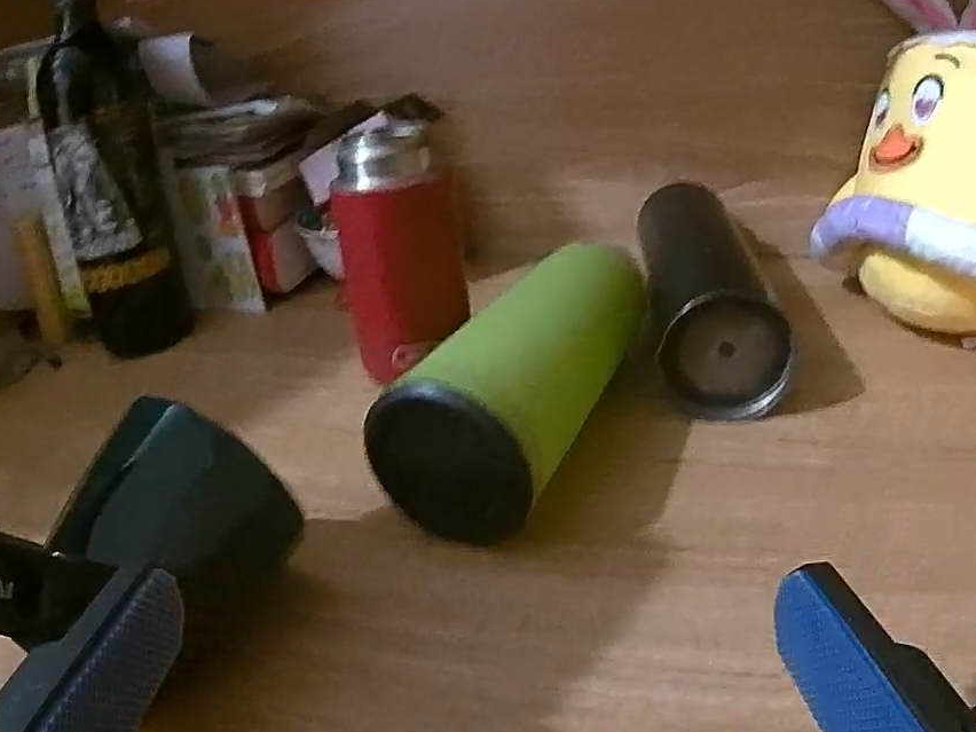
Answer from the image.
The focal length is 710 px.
If this photo were mirrored left-to-right, would the yellow chick plush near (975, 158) then appear to the right of the lime green tumbler?

no

If the image were rotated 180 degrees, which side of the yellow chick plush would the lime green tumbler be on, right or left?

right

